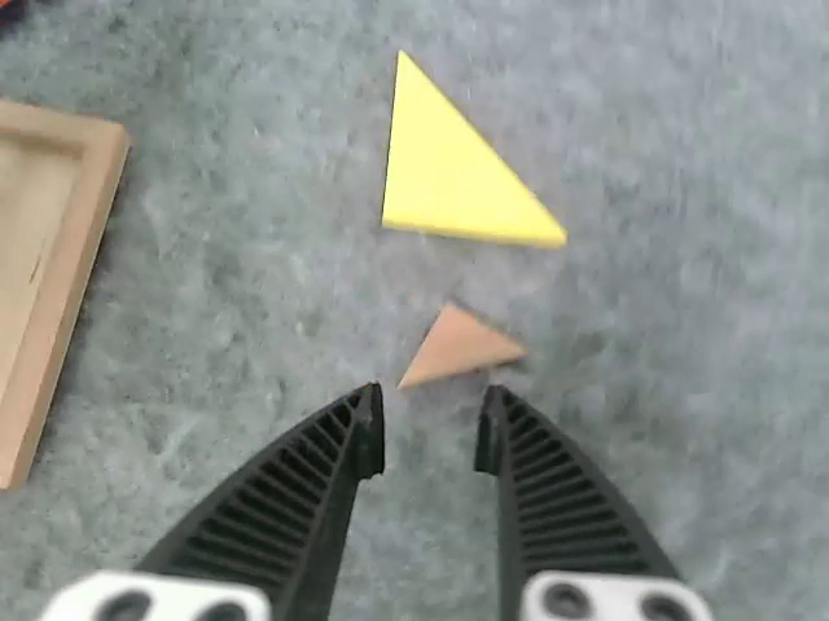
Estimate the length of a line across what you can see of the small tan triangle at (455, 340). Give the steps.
True size ≈ 2.6 cm
Opposite edges: (446, 303), (463, 373)
Size in pixels = √((463 - 446)² + (373 - 303)²) = 72 px
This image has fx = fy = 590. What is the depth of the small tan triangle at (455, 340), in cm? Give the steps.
Distance from the camera = focal length · true size / size in pixels = 590 · 2.6 / 72 = 21.3 cm
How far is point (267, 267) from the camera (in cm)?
20.9
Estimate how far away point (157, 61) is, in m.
0.22
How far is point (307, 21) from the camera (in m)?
0.24
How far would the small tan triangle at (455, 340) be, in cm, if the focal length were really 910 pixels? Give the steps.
Distance from the camera = focal length · true size / size in pixels = 910 · 2.6 / 72 = 32.9 cm
